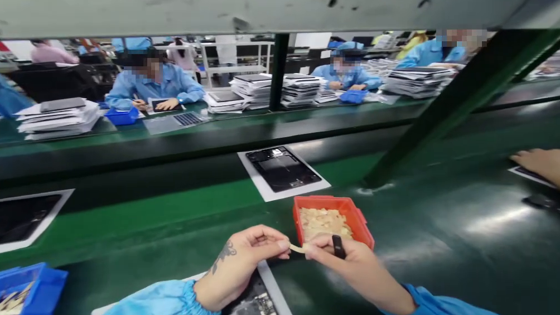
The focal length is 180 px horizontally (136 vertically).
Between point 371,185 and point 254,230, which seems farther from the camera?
point 371,185

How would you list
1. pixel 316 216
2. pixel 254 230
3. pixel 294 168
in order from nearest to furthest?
1. pixel 254 230
2. pixel 316 216
3. pixel 294 168

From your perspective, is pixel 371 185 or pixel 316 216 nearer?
pixel 316 216

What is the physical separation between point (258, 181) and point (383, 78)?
1616 millimetres

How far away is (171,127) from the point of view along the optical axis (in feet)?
2.526

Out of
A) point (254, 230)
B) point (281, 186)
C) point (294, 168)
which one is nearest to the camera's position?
point (254, 230)

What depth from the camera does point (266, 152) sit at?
2.158 feet

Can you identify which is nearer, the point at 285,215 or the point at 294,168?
the point at 285,215

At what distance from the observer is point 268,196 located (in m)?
0.472

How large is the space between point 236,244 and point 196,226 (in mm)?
203

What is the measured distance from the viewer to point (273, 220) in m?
0.403

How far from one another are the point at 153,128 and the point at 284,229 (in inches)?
31.55

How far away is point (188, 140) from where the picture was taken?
1.013m

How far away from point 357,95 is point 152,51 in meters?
1.198

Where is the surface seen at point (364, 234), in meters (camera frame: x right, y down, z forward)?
(0.154, 0.190, 0.351)

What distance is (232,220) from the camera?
38.9 cm

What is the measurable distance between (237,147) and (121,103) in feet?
3.014

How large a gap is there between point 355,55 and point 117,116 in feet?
5.472

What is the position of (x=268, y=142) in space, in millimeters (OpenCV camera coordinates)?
(-48, -77, 704)

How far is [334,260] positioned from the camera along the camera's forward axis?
0.726 ft

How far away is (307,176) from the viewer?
22.37 inches

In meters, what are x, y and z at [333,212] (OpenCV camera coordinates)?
(0.125, 0.176, 0.442)

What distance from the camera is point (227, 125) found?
1038mm
